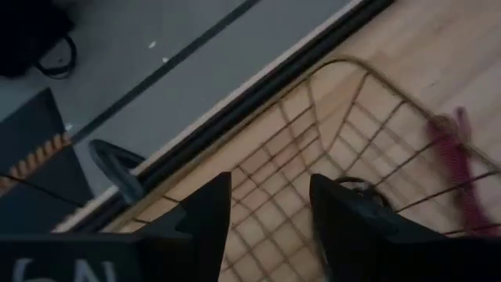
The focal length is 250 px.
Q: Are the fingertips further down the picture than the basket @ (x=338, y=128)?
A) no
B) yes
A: B
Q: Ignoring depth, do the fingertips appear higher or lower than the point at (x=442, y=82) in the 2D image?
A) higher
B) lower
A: B
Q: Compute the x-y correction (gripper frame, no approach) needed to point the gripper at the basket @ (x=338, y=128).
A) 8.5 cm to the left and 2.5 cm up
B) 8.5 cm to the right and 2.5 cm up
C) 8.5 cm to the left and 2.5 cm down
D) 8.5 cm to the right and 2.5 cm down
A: D
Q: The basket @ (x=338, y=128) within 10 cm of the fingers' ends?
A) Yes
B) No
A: B
